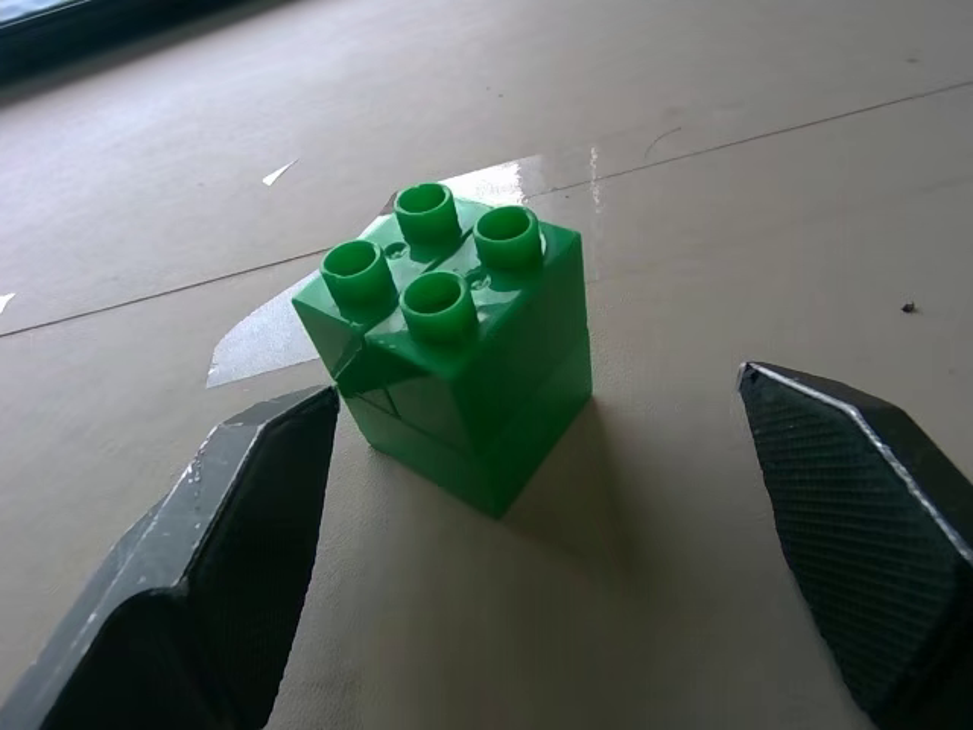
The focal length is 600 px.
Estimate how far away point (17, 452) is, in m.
0.132
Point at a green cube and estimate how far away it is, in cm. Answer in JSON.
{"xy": [444, 318], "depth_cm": 7.6}
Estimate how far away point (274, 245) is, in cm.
17.3
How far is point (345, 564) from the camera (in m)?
0.099
